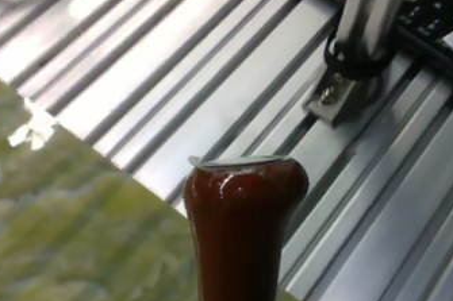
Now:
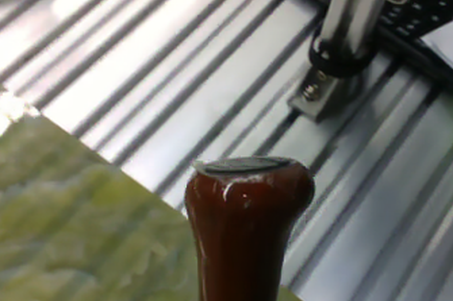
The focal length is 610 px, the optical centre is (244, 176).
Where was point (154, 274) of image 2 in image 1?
[167, 285]
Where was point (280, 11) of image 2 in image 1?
[296, 12]
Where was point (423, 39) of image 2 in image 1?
[445, 39]
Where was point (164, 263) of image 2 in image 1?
[175, 275]
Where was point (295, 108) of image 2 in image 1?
[311, 112]
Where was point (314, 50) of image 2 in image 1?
[329, 52]
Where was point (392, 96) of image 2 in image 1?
[413, 99]
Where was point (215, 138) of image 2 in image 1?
[229, 144]
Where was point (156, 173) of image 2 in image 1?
[168, 181]
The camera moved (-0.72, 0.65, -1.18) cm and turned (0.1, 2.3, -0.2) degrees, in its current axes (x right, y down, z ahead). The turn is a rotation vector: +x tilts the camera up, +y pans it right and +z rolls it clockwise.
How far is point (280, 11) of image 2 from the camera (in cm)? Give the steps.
Same point in image 1: (296, 12)
Lens distortion: small
With the camera's turn undone = (296, 12) rotated by (-0.1, -2.3, 0.2) degrees = (272, 14)
Parallax in x = 272 − 280 = -8 px, too small to triangulate
Estimated depth ≈ 54.2 cm
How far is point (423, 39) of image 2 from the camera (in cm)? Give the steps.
Same point in image 1: (445, 39)
Lens distortion: small
With the camera's turn undone = (445, 39) rotated by (-0.1, -2.3, 0.2) degrees = (419, 42)
Parallax in x = 419 − 423 = -4 px, too small to triangulate
Estimated depth ≈ 50.6 cm
